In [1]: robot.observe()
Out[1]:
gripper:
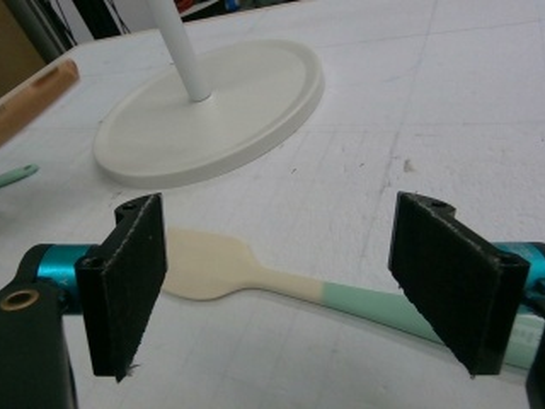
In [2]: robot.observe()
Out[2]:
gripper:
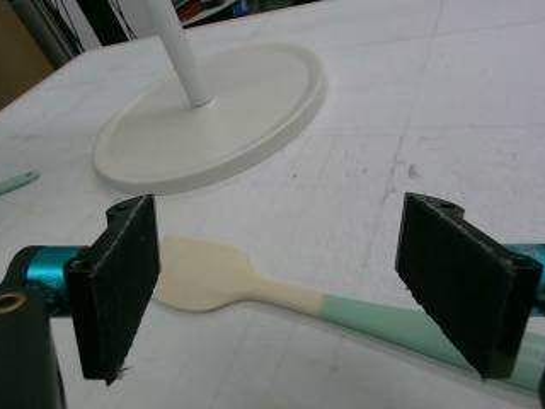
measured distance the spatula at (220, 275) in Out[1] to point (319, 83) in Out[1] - 6.7 inches
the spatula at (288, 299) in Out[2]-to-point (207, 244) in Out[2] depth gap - 1.6 inches
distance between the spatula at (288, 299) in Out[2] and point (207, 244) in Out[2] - 2.4 inches
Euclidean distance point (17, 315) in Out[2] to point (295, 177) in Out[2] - 7.1 inches
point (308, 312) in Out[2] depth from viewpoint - 6.2 inches
